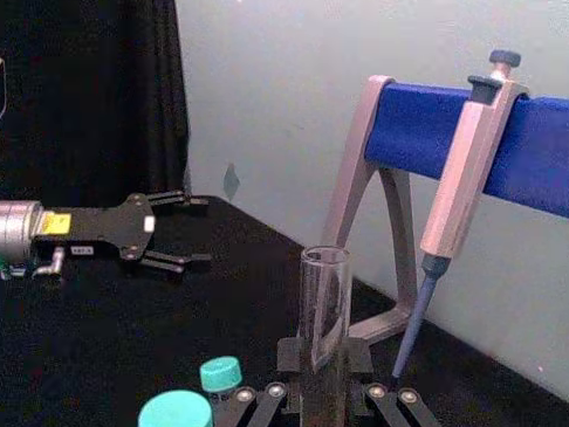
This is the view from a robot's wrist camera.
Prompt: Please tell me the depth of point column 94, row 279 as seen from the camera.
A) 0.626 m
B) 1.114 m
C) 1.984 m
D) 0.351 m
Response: A

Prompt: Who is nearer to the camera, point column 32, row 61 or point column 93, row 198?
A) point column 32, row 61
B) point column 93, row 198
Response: A

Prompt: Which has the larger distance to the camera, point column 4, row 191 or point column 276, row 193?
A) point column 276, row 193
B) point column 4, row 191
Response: B

